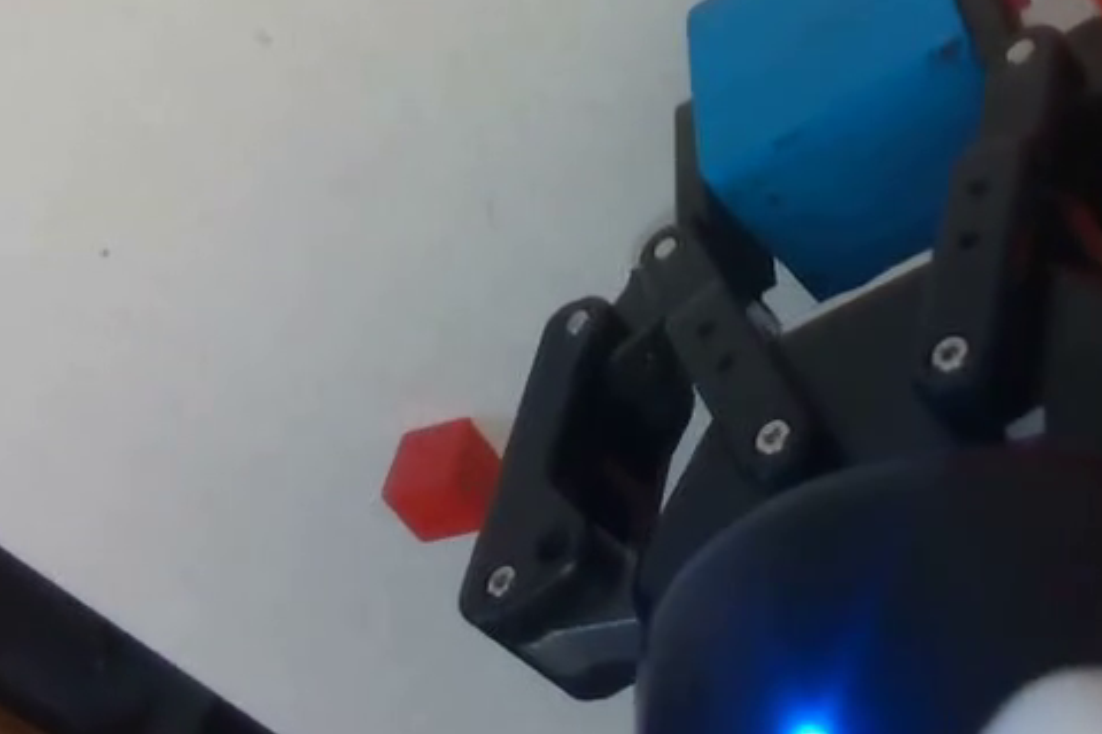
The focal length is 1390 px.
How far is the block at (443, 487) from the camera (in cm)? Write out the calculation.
Actual span ≈ 4.0 cm
Edges: (428, 426), (455, 535)
Span in pixels = √((455 - 428)² + (535 - 426)²) = 112 px
Depth = focal length × actual span / span in pixels = 1390 × 4.0 / 112 = 49.6 cm
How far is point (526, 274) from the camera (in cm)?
45.4
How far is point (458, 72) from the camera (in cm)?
40.7
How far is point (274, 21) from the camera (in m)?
0.41
